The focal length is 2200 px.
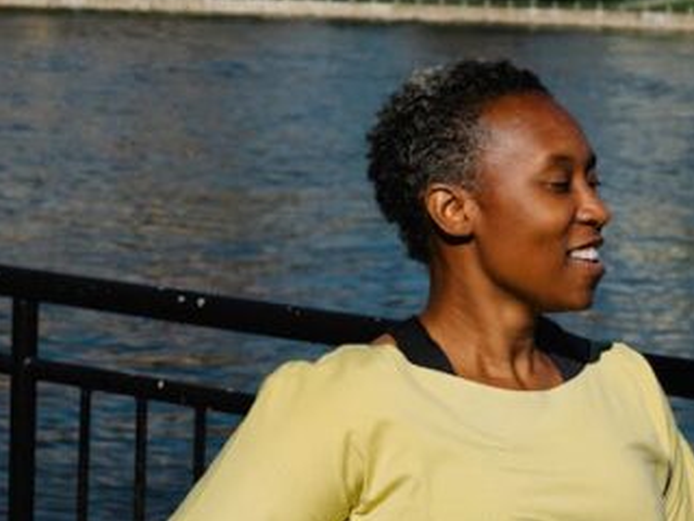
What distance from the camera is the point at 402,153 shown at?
2753mm

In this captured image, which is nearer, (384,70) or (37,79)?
(37,79)

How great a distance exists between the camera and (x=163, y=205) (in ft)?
102

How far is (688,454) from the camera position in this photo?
279 centimetres

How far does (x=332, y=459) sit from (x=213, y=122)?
44.9 m

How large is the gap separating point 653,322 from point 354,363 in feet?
66.7

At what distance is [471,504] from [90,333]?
54.6 feet

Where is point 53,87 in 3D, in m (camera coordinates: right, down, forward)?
(-7.56, -4.44, 56.16)

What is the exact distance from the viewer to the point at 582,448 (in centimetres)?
255

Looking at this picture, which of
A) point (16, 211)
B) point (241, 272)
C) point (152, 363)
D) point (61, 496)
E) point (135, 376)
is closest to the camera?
point (135, 376)

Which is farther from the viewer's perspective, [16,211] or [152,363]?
[16,211]

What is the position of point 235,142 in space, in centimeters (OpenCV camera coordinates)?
(-216, -228, 4236)

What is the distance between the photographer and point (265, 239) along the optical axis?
2798 centimetres

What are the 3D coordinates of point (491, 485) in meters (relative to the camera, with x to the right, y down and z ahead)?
(0.16, 0.25, 2.47)

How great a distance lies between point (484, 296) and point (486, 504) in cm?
32

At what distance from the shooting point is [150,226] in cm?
2859

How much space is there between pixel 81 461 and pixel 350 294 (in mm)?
19266

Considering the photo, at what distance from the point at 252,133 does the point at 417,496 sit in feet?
139

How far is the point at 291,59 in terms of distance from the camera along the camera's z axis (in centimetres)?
7852

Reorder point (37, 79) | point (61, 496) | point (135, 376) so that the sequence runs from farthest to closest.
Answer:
point (37, 79), point (61, 496), point (135, 376)

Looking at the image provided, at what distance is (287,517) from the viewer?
2.47 meters

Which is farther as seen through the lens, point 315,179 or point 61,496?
point 315,179

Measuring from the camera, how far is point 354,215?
1238 inches
